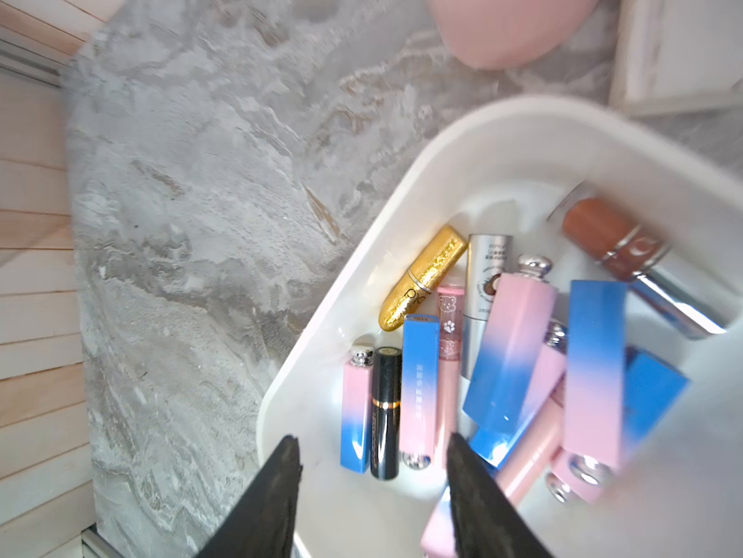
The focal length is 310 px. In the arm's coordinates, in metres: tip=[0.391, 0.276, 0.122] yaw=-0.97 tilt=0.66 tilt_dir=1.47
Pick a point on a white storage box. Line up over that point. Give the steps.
White storage box: pixel (728, 487)
Where the gripper would land: (462, 363)
Gap right in the picture ≈ 0.114 m
Gap up in the picture ≈ -0.038 m
Picture right, in the arm's axes = (cos(yaw), sin(yaw)) = (cos(-0.97), sin(-0.97)) = (0.565, -0.825)
Picture up, in the arm's axes = (-sin(yaw), cos(yaw)) = (0.825, 0.565)
Move = gap right × picture right + gap up × picture up = 0.114 × (0.565, -0.825) + (-0.038) × (0.825, 0.565) = (0.033, -0.116) m
Target = tip + move = (0.391, 0.276) + (0.033, -0.116) = (0.424, 0.160) m
Distance to move = √(0.033² + (-0.116)²) = 0.121 m
Already lined up (within 0.02 m)? 0.121 ≥ 0.02, so no
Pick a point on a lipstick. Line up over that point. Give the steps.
Lipstick: pixel (446, 247)
Where the gripper would land: (462, 363)
Gap right in the picture ≈ -0.010 m
Gap up in the picture ≈ 0.061 m
Picture right, in the arm's axes = (cos(yaw), sin(yaw)) = (cos(-0.97), sin(-0.97)) = (0.565, -0.825)
Picture up, in the arm's axes = (-sin(yaw), cos(yaw)) = (0.825, 0.565)
Move = gap right × picture right + gap up × picture up = -0.010 × (0.565, -0.825) + 0.061 × (0.825, 0.565) = (0.045, 0.043) m
Target = tip + move = (0.391, 0.276) + (0.045, 0.043) = (0.436, 0.319) m
Distance to move = √(0.045² + 0.043²) = 0.062 m
Already lined up (within 0.02 m)? 0.062 ≥ 0.02, so no
